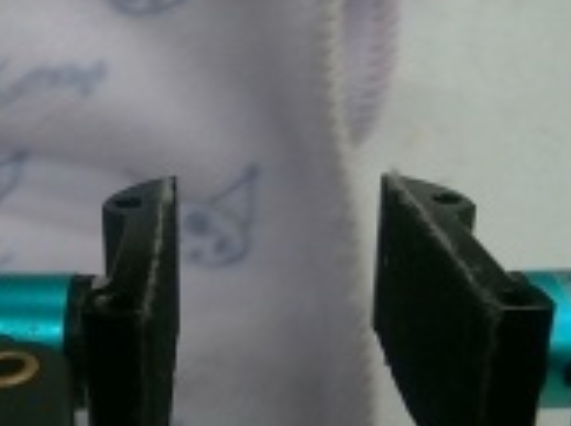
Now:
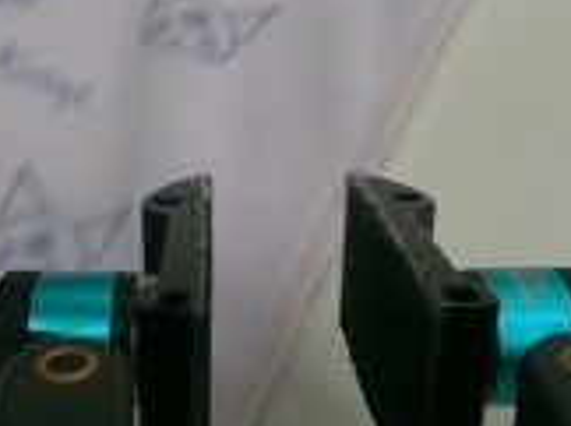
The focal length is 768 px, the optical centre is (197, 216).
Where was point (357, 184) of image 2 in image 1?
on the gripper
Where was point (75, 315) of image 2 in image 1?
on the gripper
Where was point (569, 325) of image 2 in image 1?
on the gripper
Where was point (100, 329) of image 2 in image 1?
on the gripper
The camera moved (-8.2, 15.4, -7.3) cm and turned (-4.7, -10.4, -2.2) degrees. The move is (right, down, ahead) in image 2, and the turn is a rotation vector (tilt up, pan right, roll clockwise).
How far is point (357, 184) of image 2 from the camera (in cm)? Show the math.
In image 1: it moves with the camera, so can't triangulate
Depth ≈ 9.8 cm
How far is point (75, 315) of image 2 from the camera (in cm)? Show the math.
In image 1: it moves with the camera, so can't triangulate
Depth ≈ 8.1 cm
